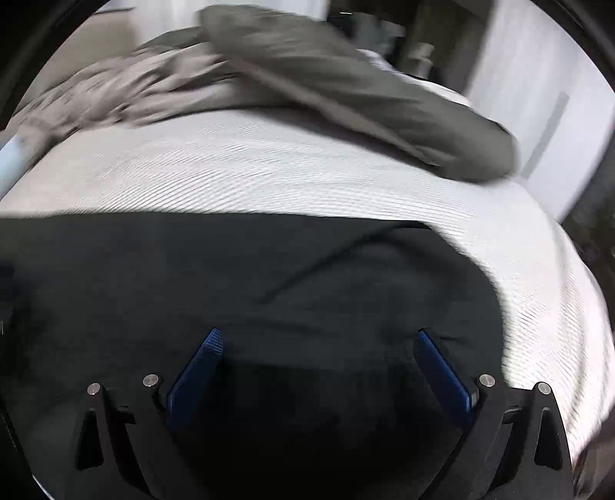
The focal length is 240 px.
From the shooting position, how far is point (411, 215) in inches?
9.80

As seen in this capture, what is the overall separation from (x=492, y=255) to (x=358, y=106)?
294 millimetres

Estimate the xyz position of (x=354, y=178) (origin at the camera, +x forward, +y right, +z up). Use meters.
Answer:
(0.282, 0.050, 0.108)

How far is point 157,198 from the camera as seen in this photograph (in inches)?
7.98

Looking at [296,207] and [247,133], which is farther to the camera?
[247,133]

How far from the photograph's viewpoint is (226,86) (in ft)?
1.181

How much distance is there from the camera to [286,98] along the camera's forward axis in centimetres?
40.3

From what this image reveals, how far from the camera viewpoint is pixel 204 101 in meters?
0.359

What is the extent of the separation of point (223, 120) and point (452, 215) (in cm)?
43.5

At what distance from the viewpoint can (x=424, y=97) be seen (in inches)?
10.36

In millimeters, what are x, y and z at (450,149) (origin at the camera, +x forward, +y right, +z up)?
(301, 218, 185)

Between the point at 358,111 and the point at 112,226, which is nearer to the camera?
the point at 112,226

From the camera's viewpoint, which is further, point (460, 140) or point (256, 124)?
point (256, 124)

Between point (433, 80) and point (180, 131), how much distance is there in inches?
90.87

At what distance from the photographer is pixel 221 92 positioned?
362 mm

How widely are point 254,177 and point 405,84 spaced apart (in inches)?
10.55

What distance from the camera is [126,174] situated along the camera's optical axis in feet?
0.739
